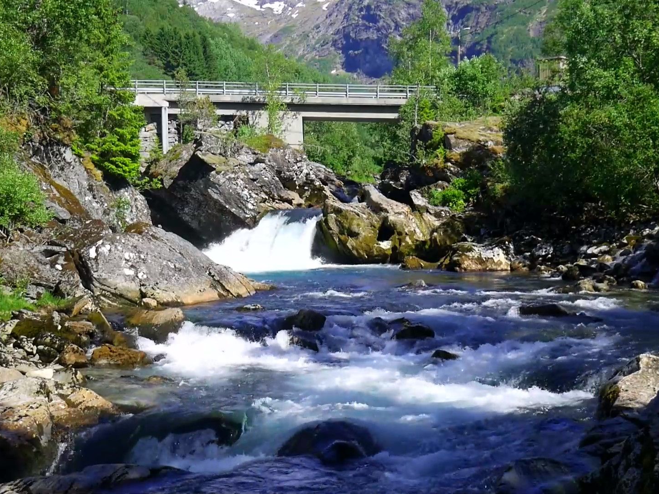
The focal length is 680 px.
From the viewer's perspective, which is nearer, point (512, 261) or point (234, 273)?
point (234, 273)

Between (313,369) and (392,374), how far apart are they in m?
1.67

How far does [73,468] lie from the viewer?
9415 millimetres

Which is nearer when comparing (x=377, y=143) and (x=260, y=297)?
(x=260, y=297)

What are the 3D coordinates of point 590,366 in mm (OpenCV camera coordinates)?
(4807, 2203, 12556)

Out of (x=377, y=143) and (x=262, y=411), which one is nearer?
(x=262, y=411)

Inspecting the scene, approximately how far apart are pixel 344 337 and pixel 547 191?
15.9 metres

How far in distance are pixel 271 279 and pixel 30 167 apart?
10072mm

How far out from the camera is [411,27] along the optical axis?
65140mm

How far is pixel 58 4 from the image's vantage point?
27.8 m

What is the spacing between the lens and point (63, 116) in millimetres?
30211

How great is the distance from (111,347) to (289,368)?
378 centimetres

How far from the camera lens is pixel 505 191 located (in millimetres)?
32329

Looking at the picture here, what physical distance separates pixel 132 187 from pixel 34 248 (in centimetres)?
1538

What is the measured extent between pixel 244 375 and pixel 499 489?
685 centimetres

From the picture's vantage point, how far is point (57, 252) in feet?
66.1

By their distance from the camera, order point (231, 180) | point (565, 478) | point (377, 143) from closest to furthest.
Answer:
1. point (565, 478)
2. point (231, 180)
3. point (377, 143)

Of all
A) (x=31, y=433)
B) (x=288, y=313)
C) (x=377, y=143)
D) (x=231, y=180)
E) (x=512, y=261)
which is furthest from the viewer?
(x=377, y=143)

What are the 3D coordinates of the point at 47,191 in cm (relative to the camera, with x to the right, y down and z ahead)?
(-1036, -203, 2506)

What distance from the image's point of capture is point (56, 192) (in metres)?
25.9

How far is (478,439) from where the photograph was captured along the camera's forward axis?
9.85 meters

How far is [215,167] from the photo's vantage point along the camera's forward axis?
3636cm

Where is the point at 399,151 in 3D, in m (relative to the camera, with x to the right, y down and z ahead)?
(4.59, -6.26, 44.51)
